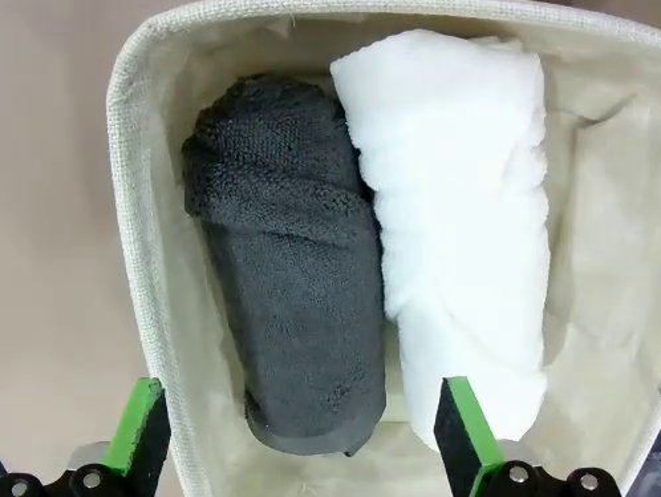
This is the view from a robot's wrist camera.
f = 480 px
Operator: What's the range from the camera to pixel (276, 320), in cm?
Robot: Around 20.2 cm.
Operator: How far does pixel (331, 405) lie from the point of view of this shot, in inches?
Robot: Roughly 8.9 in from the viewpoint.
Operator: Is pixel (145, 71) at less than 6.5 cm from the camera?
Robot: no
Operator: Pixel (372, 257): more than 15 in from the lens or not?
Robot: no
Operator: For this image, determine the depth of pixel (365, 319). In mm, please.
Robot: Looks like 208 mm.
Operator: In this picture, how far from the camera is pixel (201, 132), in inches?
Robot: It's roughly 6.9 in from the lens.
